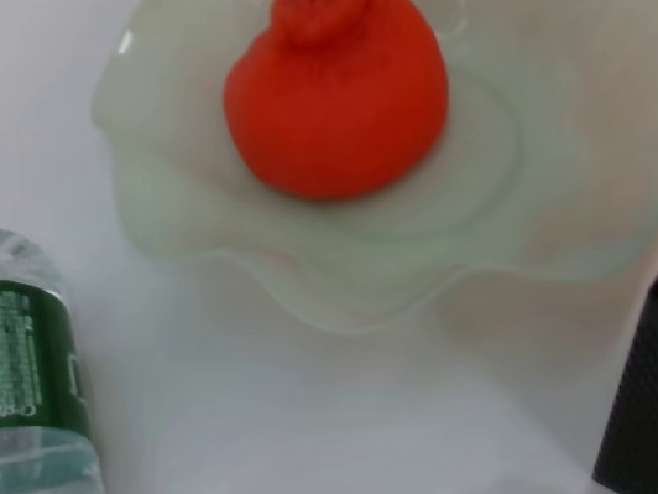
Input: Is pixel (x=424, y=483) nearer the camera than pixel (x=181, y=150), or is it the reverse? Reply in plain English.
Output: Going with pixel (x=424, y=483).
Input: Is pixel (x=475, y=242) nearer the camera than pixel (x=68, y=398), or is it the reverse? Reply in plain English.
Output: Going with pixel (x=68, y=398).
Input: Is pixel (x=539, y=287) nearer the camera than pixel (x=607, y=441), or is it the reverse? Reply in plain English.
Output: Going with pixel (x=607, y=441).
